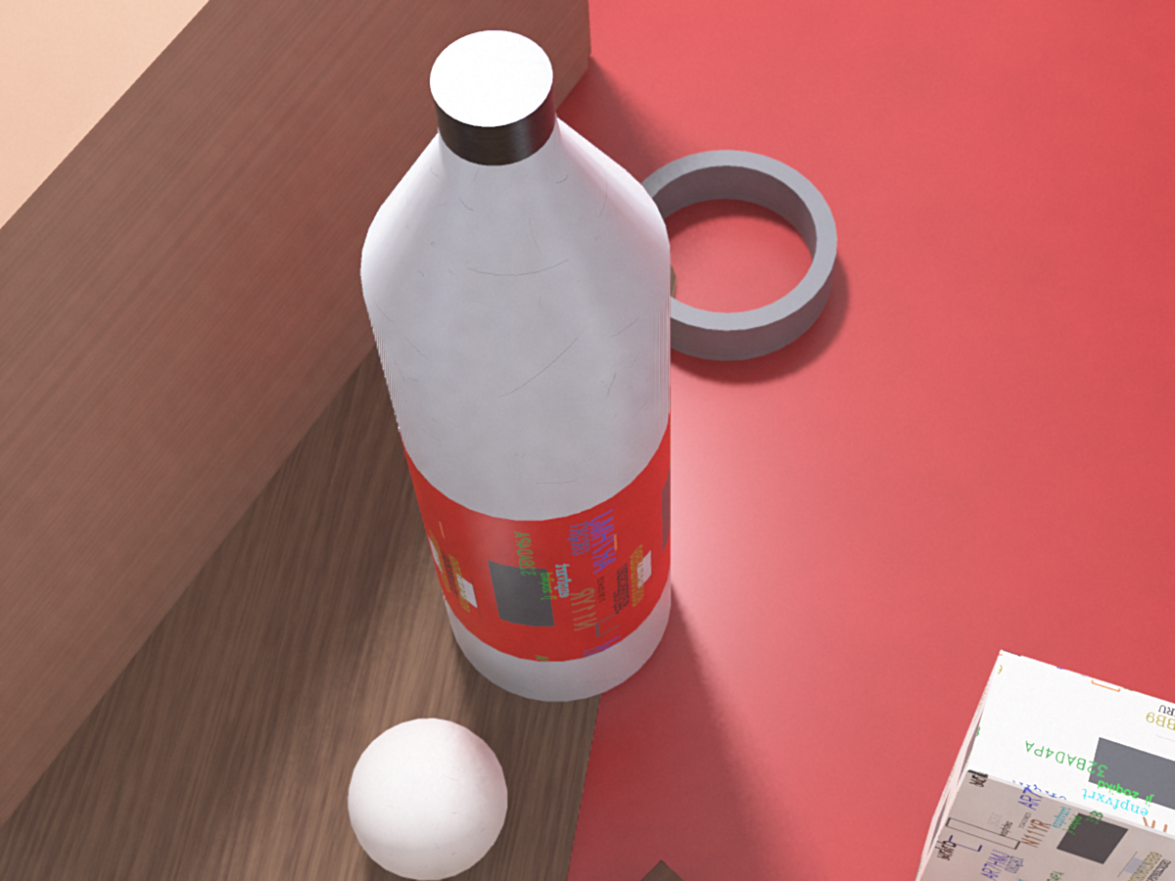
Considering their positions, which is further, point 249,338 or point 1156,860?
point 249,338

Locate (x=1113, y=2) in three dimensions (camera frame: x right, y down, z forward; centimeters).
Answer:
(24.7, -20.6, 86.2)

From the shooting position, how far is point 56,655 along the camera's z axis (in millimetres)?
664

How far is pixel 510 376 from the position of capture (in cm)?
49.6

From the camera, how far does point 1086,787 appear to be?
1.681ft

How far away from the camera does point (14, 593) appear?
619 millimetres

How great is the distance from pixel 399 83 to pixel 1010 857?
0.357 m

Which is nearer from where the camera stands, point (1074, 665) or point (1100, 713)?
point (1100, 713)

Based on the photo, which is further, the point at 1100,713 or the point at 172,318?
the point at 172,318

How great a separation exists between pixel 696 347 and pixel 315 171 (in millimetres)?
184

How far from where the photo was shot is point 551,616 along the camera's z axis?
0.630 meters

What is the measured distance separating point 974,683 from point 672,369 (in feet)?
0.597

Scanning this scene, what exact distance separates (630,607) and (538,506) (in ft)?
0.344

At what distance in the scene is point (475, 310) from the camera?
486 mm

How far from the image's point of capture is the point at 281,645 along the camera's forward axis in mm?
718

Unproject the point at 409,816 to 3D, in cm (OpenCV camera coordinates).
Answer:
(-6.1, 12.9, 62.7)

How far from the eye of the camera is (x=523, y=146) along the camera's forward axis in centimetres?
45.4
